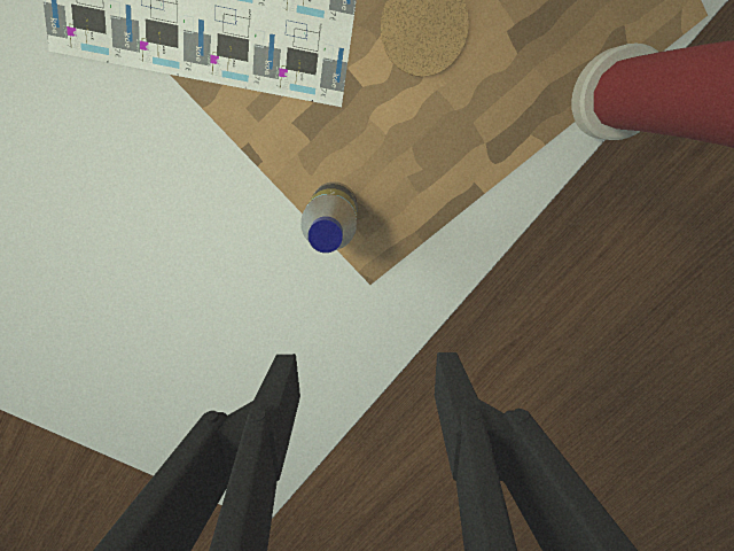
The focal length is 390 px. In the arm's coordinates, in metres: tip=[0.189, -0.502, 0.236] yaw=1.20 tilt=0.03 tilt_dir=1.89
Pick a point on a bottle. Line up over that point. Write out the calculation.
Bottle: at (330, 217)
Going straight down, the gripper lands at: (362, 206)
Error right in the image ≈ -0.029 m
Error up in the image ≈ 0.017 m, after correcting for the viewing angle (in raw pixels, the point is below the landing spot)
Image right, in the arm's axes = (cos(yaw), sin(yaw)) = (cos(1.20), sin(1.20)) = (0.362, 0.932)
Image up, in the arm's axes = (-sin(yaw), cos(yaw)) = (-0.932, 0.362)
Move = error right · image right + error up · image up = -0.029 · (0.362, 0.932) + 0.017 · (-0.932, 0.362) = (-0.026, -0.021) m
Target = tip + move = (0.189, -0.502) + (-0.026, -0.021) = (0.163, -0.523) m
Length of the move = √((-0.026)² + (-0.021)²) = 0.033 m
Lined up to begin with (within 0.02 m)? 0.033 ≥ 0.02, so no
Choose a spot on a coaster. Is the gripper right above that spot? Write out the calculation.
Coaster: at (423, 33)
Going straight down, the gripper lands at: (362, 206)
Error right in the image ≈ 0.063 m
Error up in the image ≈ 0.172 m
Image right, in the arm's axes = (cos(yaw), sin(yaw)) = (cos(1.20), sin(1.20)) = (0.362, 0.932)
Image up, in the arm's axes = (-sin(yaw), cos(yaw)) = (-0.932, 0.362)
Move = error right · image right + error up · image up = 0.063 · (0.362, 0.932) + 0.172 · (-0.932, 0.362) = (-0.137, 0.121) m
Target = tip + move = (0.189, -0.502) + (-0.137, 0.121) = (0.052, -0.381) m
Length of the move = √((-0.137)² + 0.121²) = 0.183 m
Lined up (within 0.02 m)? 0.183 ≥ 0.02, so no
